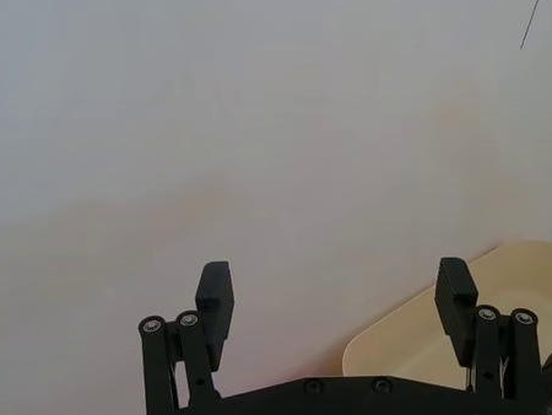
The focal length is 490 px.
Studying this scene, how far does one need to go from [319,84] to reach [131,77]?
112 mm

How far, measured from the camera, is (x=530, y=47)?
1.369 feet

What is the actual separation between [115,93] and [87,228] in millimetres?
67

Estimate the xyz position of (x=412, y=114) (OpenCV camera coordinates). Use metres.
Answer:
(0.102, -0.069, 0.355)

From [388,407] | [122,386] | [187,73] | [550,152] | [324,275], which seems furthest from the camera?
[550,152]

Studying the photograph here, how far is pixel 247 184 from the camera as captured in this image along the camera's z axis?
29.0 cm

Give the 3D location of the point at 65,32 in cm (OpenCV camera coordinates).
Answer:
(-8.3, -6.9, 20.4)

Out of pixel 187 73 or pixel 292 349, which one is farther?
pixel 292 349

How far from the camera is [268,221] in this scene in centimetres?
31.2

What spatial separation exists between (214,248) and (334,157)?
100mm

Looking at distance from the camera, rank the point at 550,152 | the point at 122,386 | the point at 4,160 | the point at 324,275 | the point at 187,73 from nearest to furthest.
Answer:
the point at 4,160 < the point at 187,73 < the point at 122,386 < the point at 324,275 < the point at 550,152

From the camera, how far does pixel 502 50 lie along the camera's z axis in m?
0.39

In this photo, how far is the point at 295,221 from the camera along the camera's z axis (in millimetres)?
327

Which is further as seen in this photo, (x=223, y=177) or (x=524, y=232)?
(x=524, y=232)

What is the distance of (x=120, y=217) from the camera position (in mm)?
251

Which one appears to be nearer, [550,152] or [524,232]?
[550,152]

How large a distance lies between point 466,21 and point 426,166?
0.11 metres

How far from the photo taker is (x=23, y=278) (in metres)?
0.23

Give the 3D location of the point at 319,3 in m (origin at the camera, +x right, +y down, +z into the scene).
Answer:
(0.024, -0.111, 0.268)

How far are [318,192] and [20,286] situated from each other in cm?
18.1

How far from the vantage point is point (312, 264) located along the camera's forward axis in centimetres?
35.6

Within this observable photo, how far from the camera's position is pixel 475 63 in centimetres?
37.6

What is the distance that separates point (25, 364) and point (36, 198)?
9.0 cm
